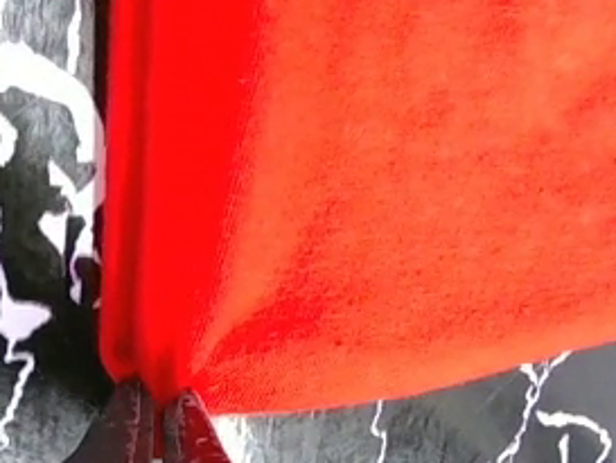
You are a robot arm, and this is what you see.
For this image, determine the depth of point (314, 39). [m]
0.131

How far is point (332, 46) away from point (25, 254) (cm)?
5.4

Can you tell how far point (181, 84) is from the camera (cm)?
12.4

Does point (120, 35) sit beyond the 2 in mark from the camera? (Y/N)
Y

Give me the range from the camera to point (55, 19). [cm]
11.4

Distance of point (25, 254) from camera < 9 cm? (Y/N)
N

